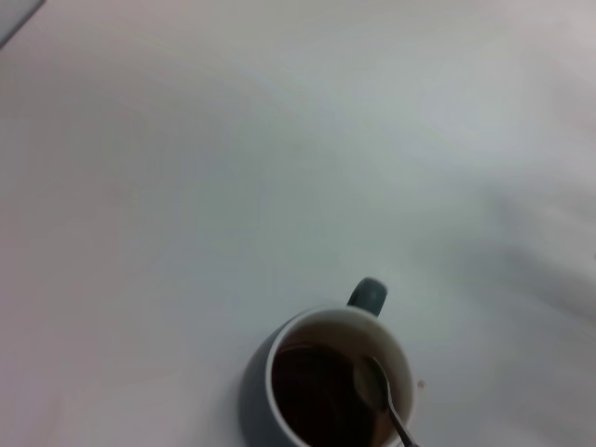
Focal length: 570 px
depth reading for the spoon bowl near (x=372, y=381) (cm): 36
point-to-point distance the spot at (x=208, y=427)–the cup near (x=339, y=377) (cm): 9
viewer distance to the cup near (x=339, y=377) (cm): 36
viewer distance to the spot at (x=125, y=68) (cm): 46
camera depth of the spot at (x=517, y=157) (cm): 49
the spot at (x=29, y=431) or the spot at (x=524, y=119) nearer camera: spot at (x=29, y=431)
